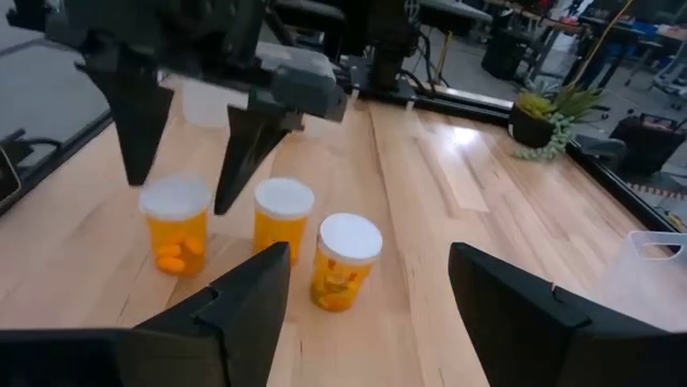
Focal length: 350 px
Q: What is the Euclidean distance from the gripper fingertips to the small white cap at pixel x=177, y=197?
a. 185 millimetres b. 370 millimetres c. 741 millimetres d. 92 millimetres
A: a. 185 millimetres
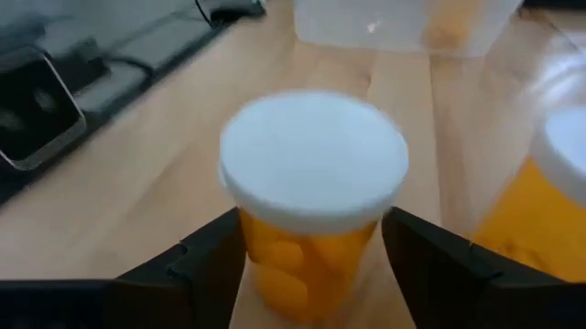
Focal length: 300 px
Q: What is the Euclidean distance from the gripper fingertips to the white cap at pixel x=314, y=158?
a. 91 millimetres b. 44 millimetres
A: b. 44 millimetres
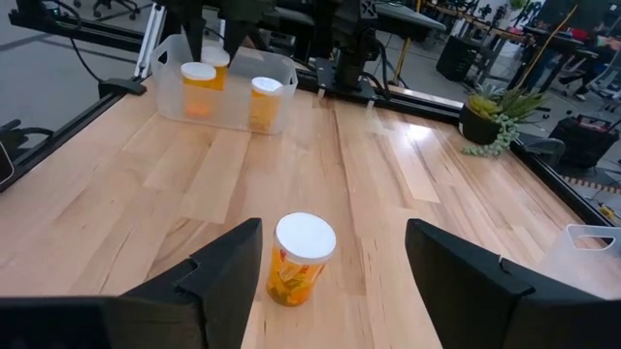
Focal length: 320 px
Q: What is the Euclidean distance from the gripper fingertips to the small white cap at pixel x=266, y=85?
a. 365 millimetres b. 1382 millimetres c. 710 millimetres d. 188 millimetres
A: a. 365 millimetres
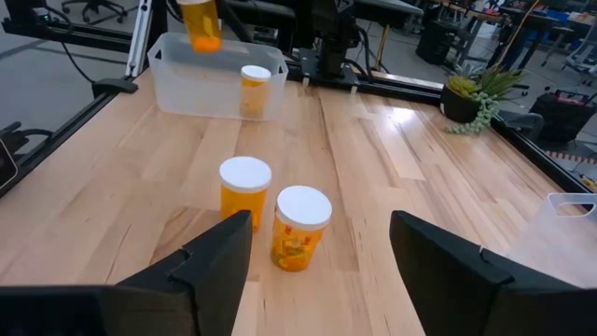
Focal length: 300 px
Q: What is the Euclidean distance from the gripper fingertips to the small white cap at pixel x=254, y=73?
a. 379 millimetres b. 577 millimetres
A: a. 379 millimetres
